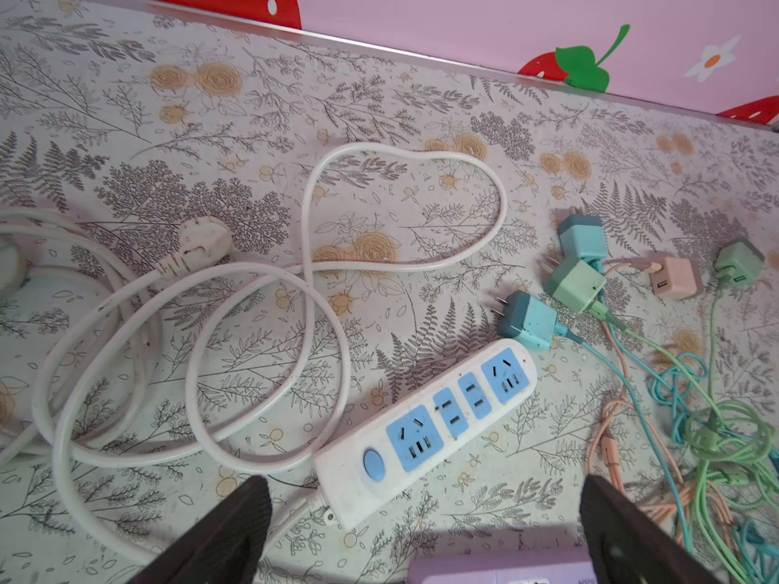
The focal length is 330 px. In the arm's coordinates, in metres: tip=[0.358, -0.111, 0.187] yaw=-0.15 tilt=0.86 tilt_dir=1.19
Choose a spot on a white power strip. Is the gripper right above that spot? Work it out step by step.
White power strip: at (424, 435)
Going straight down, the gripper lands at: (376, 457)
Gap right in the picture ≈ 0.033 m
Gap up in the picture ≈ 0.013 m
Picture right, in the arm's axes = (cos(yaw), sin(yaw)) = (cos(-0.15), sin(-0.15)) = (0.989, -0.149)
Picture up, in the arm's axes = (-sin(yaw), cos(yaw)) = (0.149, 0.989)
Move = gap right × picture right + gap up × picture up = 0.033 × (0.989, -0.149) + 0.013 × (0.149, 0.989) = (0.035, 0.008) m
Target = tip + move = (0.358, -0.111) + (0.035, 0.008) = (0.393, -0.103) m
Length of the move = √(0.035² + 0.008²) = 0.036 m
Lined up (within 0.02 m)? 0.036 ≥ 0.02, so no
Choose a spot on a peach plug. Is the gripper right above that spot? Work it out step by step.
Peach plug: at (675, 275)
Going straight down, the gripper lands at: (376, 457)
Gap right in the picture ≈ 0.314 m
Gap up in the picture ≈ 0.164 m
Picture right, in the arm's axes = (cos(yaw), sin(yaw)) = (cos(-0.15), sin(-0.15)) = (0.989, -0.149)
Picture up, in the arm's axes = (-sin(yaw), cos(yaw)) = (0.149, 0.989)
Move = gap right × picture right + gap up × picture up = 0.314 × (0.989, -0.149) + 0.164 × (0.149, 0.989) = (0.335, 0.115) m
Target = tip + move = (0.358, -0.111) + (0.335, 0.115) = (0.693, 0.004) m
Length of the move = √(0.335² + 0.115²) = 0.354 m
Lined up (within 0.02 m)? 0.354 ≥ 0.02, so no
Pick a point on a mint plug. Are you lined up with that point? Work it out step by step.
Mint plug: at (576, 283)
Going straight down, the gripper lands at: (376, 457)
Gap right in the picture ≈ 0.182 m
Gap up in the picture ≈ 0.139 m
Picture right, in the arm's axes = (cos(yaw), sin(yaw)) = (cos(-0.15), sin(-0.15)) = (0.989, -0.149)
Picture up, in the arm's axes = (-sin(yaw), cos(yaw)) = (0.149, 0.989)
Move = gap right × picture right + gap up × picture up = 0.182 × (0.989, -0.149) + 0.139 × (0.149, 0.989) = (0.201, 0.110) m
Target = tip + move = (0.358, -0.111) + (0.201, 0.110) = (0.559, -0.001) m
Length of the move = √(0.201² + 0.110²) = 0.229 m
Lined up (within 0.02 m)? 0.229 ≥ 0.02, so no
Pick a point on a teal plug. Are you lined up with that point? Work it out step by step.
Teal plug: at (528, 321)
Going straight down, the gripper lands at: (376, 457)
Gap right in the picture ≈ 0.130 m
Gap up in the picture ≈ 0.102 m
Picture right, in the arm's axes = (cos(yaw), sin(yaw)) = (cos(-0.15), sin(-0.15)) = (0.989, -0.149)
Picture up, in the arm's axes = (-sin(yaw), cos(yaw)) = (0.149, 0.989)
Move = gap right × picture right + gap up × picture up = 0.130 × (0.989, -0.149) + 0.102 × (0.149, 0.989) = (0.144, 0.082) m
Target = tip + move = (0.358, -0.111) + (0.144, 0.082) = (0.502, -0.029) m
Length of the move = √(0.144² + 0.082²) = 0.166 m
Lined up (within 0.02 m)? 0.166 ≥ 0.02, so no
